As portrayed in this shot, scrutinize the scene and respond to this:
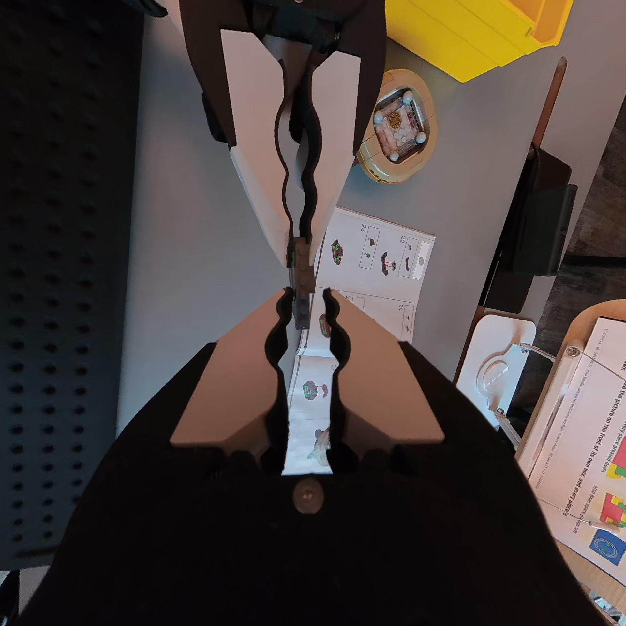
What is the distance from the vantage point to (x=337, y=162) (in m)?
0.138

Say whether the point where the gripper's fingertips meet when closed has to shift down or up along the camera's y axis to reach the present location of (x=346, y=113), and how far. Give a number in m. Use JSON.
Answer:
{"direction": "up", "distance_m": 0.086}

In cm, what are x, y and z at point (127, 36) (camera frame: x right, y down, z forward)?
(-14.8, -22.2, 21.0)

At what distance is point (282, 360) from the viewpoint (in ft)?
1.142

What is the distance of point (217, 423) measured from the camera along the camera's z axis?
0.068 m

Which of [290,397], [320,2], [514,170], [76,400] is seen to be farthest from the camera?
[514,170]

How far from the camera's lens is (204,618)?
0.123ft

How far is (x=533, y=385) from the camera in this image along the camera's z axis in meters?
1.818

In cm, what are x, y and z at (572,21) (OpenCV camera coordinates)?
(36.5, -41.0, 36.9)

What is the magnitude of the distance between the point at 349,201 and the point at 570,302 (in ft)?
7.111

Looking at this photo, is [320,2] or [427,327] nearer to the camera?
[320,2]

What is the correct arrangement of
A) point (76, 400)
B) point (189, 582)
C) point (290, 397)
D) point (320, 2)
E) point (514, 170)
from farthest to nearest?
point (514, 170)
point (290, 397)
point (76, 400)
point (320, 2)
point (189, 582)

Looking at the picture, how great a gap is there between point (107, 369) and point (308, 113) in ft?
0.949

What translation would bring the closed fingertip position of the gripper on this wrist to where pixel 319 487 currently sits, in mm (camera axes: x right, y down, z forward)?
(3, 48, -101)

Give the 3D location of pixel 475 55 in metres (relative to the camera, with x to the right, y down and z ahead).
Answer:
(0.177, -0.280, 0.286)

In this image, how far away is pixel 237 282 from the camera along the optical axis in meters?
0.304

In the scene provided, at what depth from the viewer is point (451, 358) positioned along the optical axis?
455mm

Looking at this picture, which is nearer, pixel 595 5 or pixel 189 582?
pixel 189 582

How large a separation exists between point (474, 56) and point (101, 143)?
386mm

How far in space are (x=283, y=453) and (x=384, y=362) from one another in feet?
1.143

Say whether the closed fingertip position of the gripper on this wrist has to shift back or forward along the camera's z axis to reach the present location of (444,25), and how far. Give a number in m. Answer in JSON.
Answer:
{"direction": "forward", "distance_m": 0.106}

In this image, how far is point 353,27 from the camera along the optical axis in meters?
0.120

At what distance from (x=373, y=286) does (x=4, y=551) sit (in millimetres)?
499

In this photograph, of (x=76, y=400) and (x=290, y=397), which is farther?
(x=290, y=397)

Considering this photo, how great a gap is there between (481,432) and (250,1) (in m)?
0.178

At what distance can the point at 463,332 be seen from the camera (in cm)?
44.9

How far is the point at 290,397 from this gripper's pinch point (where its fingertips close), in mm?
250
